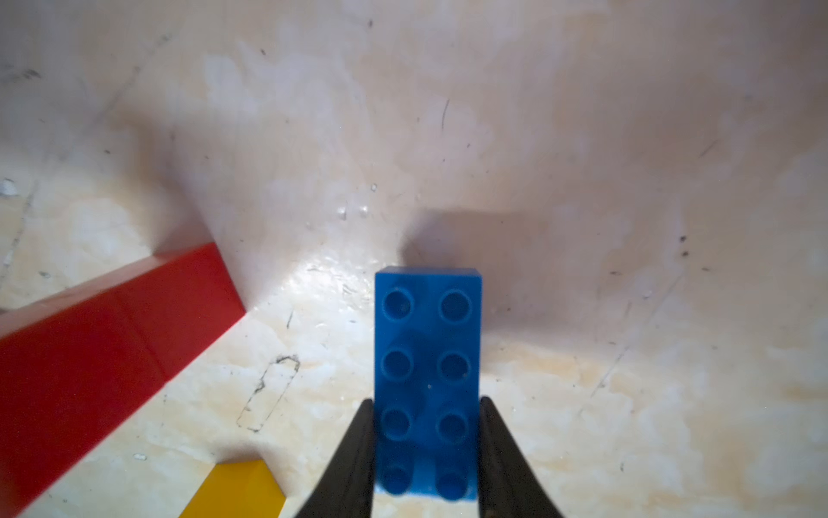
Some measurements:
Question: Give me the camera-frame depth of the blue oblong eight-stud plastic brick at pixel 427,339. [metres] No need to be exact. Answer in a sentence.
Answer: The distance from the camera to the blue oblong eight-stud plastic brick at pixel 427,339 is 0.08m.

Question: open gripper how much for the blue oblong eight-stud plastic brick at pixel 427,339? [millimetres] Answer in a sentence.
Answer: For the blue oblong eight-stud plastic brick at pixel 427,339, the width is 30mm.

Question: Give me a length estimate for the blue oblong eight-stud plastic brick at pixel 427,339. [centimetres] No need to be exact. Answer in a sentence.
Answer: End to end, the blue oblong eight-stud plastic brick at pixel 427,339 spans about 6cm.

